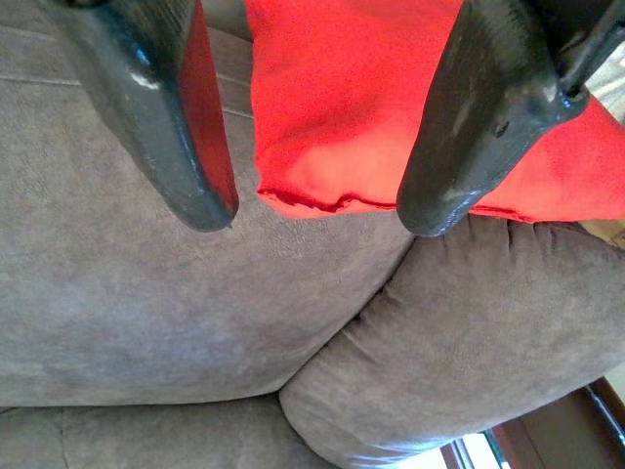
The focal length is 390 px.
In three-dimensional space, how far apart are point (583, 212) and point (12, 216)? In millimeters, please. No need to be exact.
about 452 millimetres
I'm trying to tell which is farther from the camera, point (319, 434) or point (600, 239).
point (319, 434)
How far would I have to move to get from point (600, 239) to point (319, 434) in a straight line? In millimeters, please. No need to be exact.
about 504 millimetres
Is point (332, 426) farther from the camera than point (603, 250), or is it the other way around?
point (332, 426)
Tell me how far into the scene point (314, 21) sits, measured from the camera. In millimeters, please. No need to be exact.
about 252 millimetres
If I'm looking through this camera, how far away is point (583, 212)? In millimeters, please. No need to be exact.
about 311 millimetres
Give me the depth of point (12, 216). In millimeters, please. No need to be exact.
about 290 millimetres
